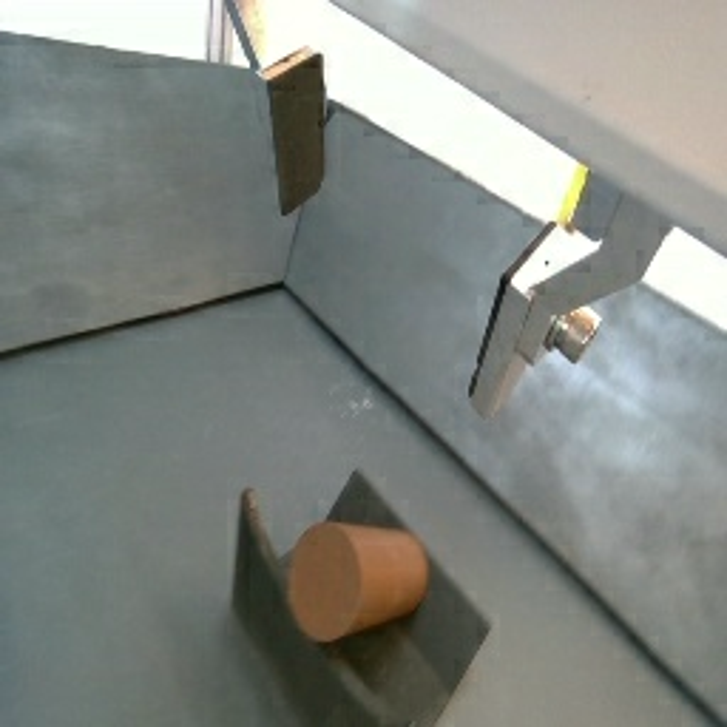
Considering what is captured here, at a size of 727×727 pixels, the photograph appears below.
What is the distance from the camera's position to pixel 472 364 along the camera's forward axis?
43.5 cm

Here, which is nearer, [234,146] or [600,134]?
[600,134]

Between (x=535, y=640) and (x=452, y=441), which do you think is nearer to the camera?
(x=535, y=640)

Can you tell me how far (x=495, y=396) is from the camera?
0.394 ft

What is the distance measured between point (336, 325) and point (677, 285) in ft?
1.20

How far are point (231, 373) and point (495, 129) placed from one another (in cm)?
39.9

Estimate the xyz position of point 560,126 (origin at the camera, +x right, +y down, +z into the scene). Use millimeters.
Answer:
(31, -28, 67)

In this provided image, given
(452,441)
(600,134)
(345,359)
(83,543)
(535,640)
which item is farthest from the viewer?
(345,359)

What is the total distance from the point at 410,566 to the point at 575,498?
18.7 centimetres

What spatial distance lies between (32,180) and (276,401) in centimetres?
25.8

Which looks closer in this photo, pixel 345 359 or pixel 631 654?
pixel 631 654

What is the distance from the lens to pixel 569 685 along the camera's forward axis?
0.30 metres

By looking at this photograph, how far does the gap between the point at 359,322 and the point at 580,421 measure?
9.14 inches

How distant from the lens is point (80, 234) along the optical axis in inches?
16.02

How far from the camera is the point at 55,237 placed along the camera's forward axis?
0.39 m

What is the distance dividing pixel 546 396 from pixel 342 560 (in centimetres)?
27.1

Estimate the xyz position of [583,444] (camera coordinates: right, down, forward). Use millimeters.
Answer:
(197, 50, 380)

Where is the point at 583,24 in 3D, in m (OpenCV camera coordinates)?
(0.032, -0.036, 0.062)

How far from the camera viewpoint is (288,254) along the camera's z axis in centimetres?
56.0

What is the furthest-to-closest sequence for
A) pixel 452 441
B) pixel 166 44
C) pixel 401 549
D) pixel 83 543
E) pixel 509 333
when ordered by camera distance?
pixel 166 44 > pixel 452 441 > pixel 83 543 > pixel 401 549 > pixel 509 333

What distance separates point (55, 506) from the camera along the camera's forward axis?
292 mm

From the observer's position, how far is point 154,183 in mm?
455

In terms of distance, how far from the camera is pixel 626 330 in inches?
15.65
